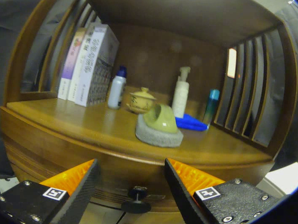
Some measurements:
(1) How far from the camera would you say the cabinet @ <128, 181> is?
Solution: The depth is 0.151 m.
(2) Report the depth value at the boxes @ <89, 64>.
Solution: It's roughly 0.293 m from the lens.
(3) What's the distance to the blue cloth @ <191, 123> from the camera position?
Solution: Looks like 0.350 m.
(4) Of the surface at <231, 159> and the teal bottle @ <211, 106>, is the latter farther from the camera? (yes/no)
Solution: Yes
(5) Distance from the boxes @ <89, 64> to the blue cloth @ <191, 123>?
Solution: Roughly 0.310 m in a straight line.
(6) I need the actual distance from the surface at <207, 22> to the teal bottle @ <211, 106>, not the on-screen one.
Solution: They're about 0.309 m apart.
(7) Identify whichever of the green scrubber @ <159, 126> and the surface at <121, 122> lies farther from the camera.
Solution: The surface at <121, 122>, it's more distant.
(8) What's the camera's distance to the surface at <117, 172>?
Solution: Approximately 0.150 m.
